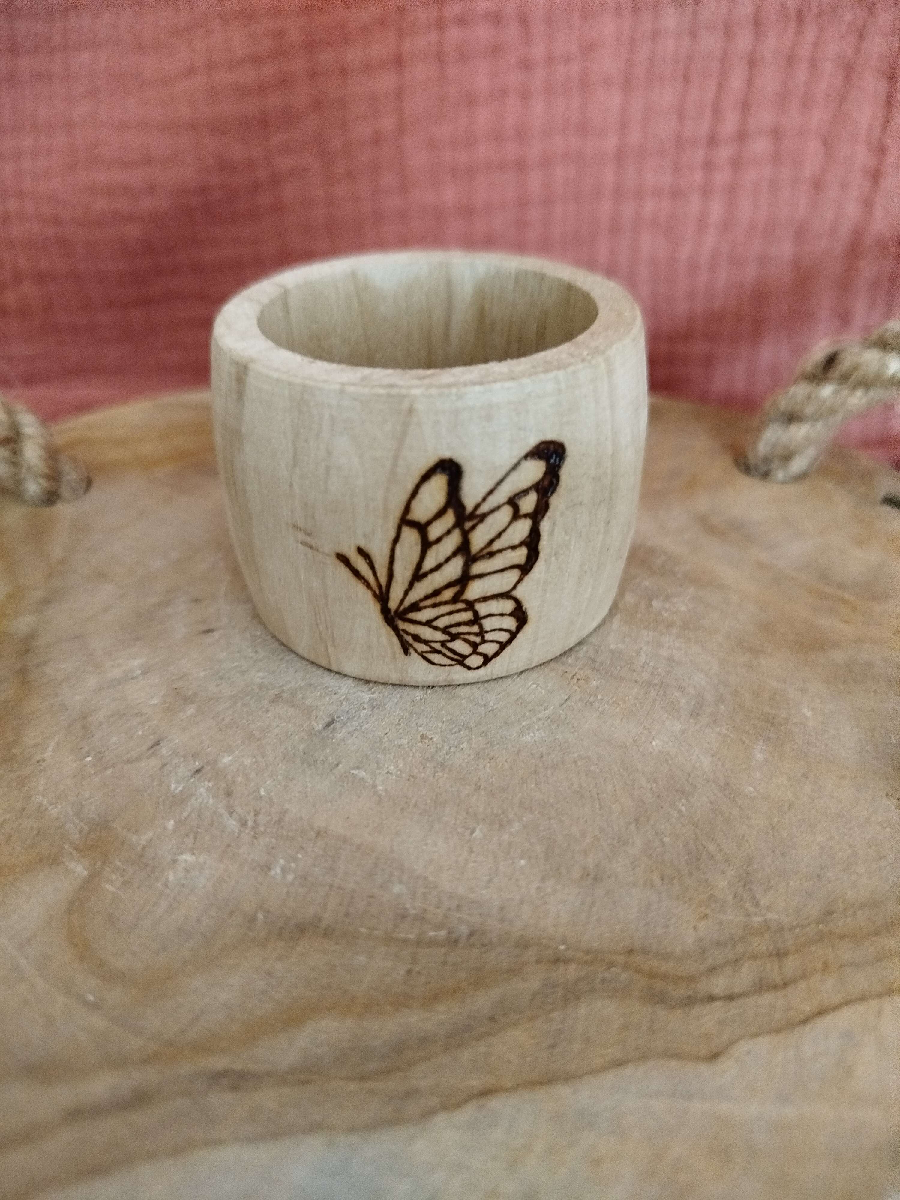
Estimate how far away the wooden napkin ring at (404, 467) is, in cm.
10.4
